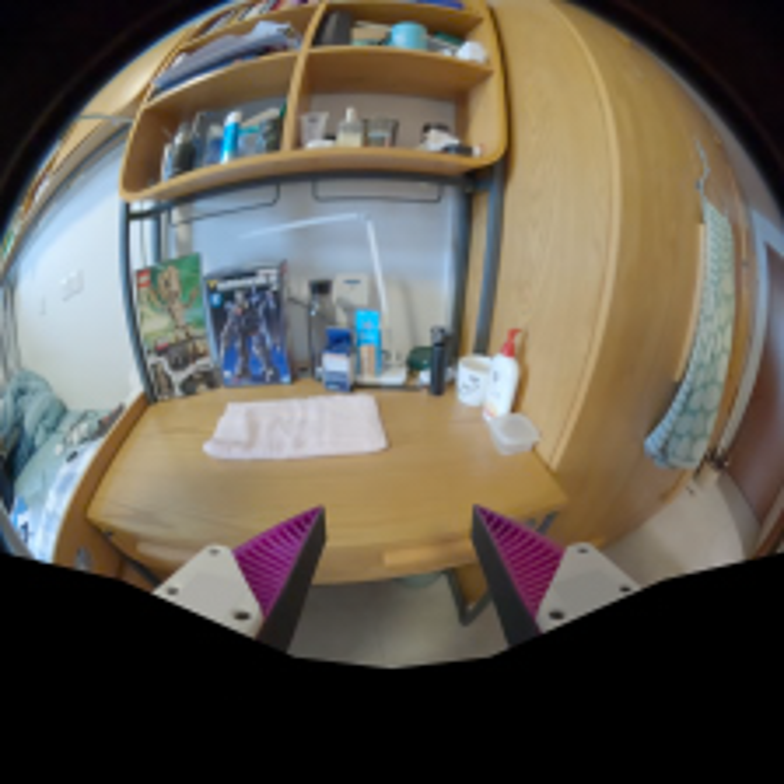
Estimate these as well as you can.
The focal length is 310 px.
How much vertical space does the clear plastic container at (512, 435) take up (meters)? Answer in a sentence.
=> As it sits, the clear plastic container at (512, 435) is 0.041m tall.
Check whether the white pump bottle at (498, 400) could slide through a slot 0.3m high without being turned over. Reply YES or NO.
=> YES
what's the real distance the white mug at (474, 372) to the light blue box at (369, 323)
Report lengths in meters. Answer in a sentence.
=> As the crow flies, the white mug at (474, 372) to the light blue box at (369, 323) is 0.261m.
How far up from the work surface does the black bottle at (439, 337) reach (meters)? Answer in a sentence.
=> In this pose, the height of the black bottle at (439, 337) is 0.158m.
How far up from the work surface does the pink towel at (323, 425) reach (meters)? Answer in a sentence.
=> As it sits, the pink towel at (323, 425) is 0.017m tall.
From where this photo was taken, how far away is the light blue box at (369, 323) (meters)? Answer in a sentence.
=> Along the camera's viewing axis, the light blue box at (369, 323) is 0.692m out.
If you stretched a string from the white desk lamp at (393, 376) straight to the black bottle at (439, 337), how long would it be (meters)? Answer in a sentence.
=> The distance of the white desk lamp at (393, 376) from the black bottle at (439, 337) is about 0.173m.
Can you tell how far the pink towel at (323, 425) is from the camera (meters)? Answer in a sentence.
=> The distance from the camera to the pink towel at (323, 425) is 0.598m.
